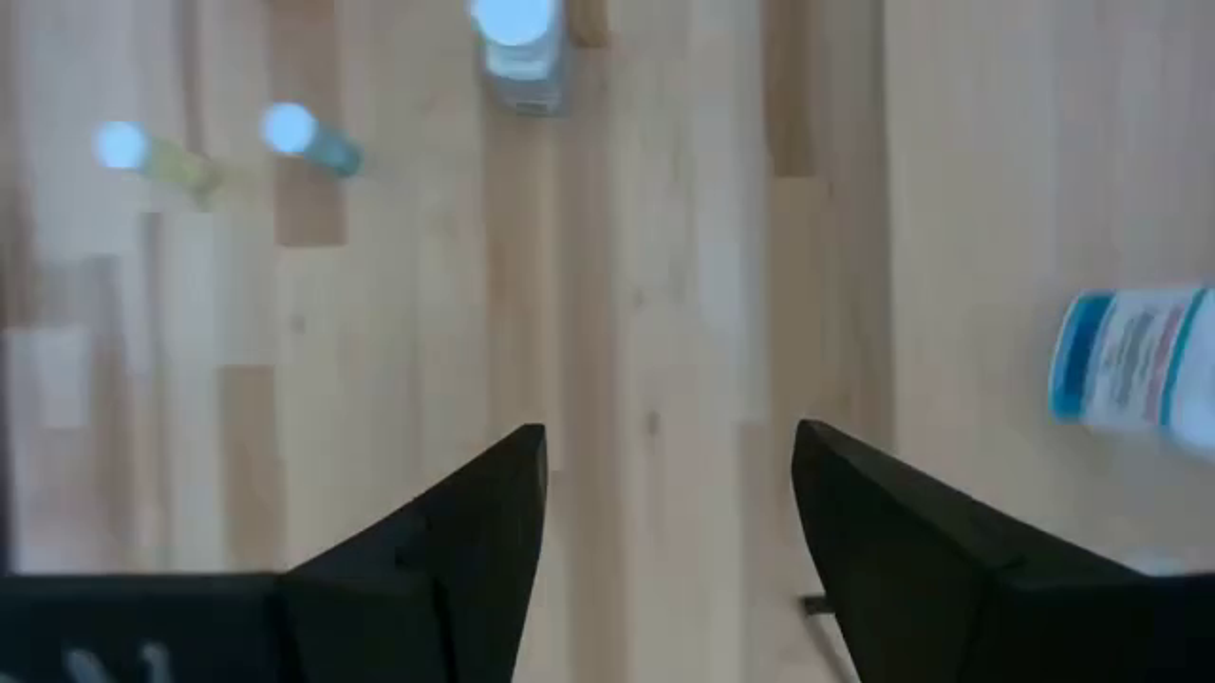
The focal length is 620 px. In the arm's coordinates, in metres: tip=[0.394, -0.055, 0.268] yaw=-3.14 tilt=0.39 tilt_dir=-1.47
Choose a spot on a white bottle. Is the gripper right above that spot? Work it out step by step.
White bottle: pixel (1132, 367)
Where the gripper would land: (648, 390)
Error right in the picture ≈ 0.154 m
Error up in the picture ≈ 0.016 m
Picture right, in the arm's axes = (cos(yaw), sin(yaw)) = (cos(-3.14), sin(-3.14)) = (-1.000, -0.002)
Picture up, in the arm's axes = (-sin(yaw), cos(yaw)) = (0.002, -1.000)
Move = error right × picture right + error up × picture up = 0.154 × (-1.000, -0.002) + 0.016 × (0.002, -1.000) = (-0.154, -0.016) m
Goal = tip + move = (0.394, -0.055) + (-0.154, -0.016) = (0.240, -0.071) m
Length of the move = √((-0.154)² + (-0.016)²) = 0.155 m
Lined up (within 0.02 m)? 0.155 ≥ 0.02, so no
